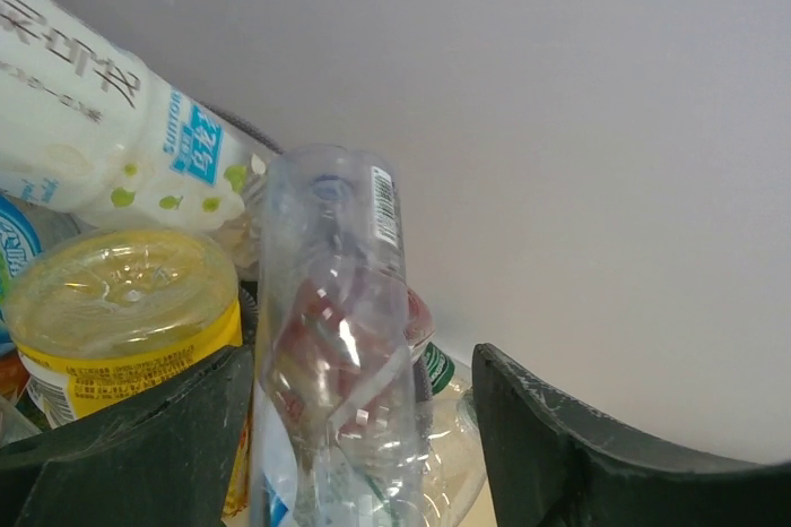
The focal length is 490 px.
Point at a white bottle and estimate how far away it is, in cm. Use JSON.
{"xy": [46, 98], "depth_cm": 14.6}
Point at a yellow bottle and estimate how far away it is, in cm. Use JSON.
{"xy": [127, 302], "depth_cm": 14.7}
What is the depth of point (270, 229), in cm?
17.1
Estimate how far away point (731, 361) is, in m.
0.543
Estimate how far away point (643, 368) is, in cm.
61.2
